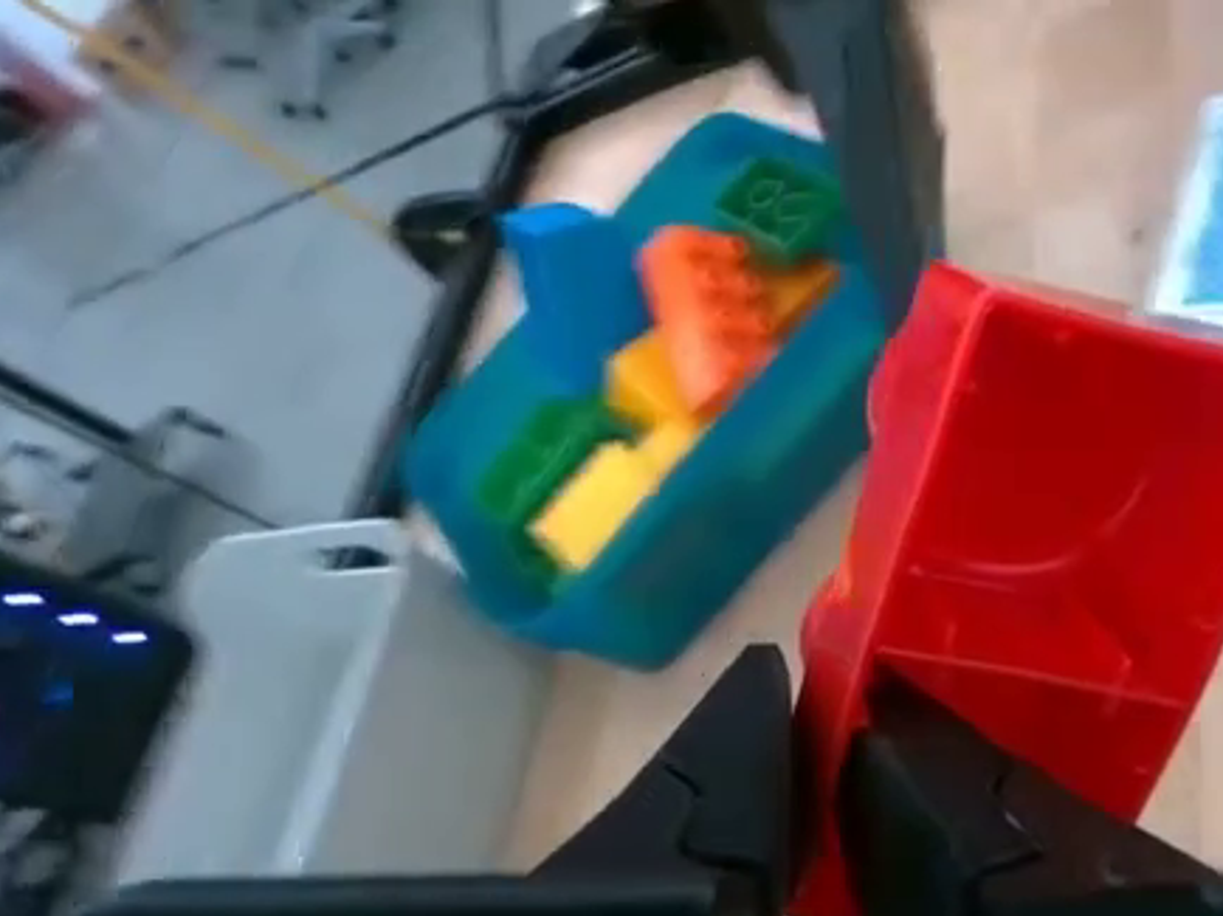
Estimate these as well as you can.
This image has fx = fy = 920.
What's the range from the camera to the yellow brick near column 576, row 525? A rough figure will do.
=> Looks like 0.28 meters.
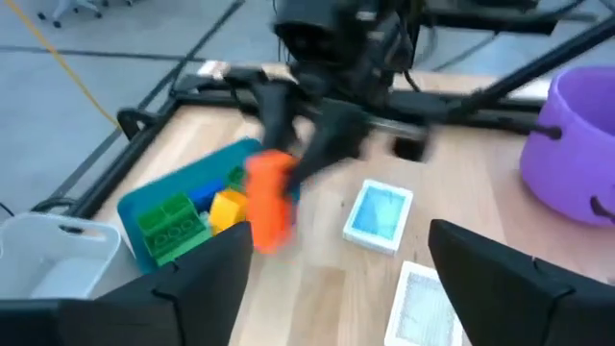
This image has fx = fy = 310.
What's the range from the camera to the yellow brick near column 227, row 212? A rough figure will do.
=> Looks like 0.35 meters.
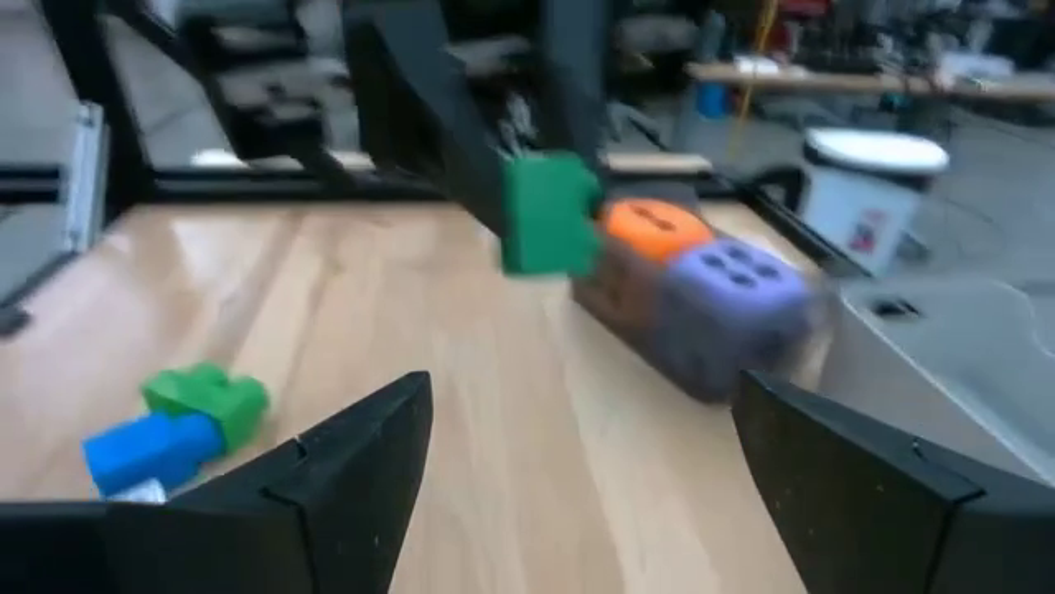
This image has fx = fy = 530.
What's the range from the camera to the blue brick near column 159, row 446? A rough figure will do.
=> Looks like 0.27 meters.
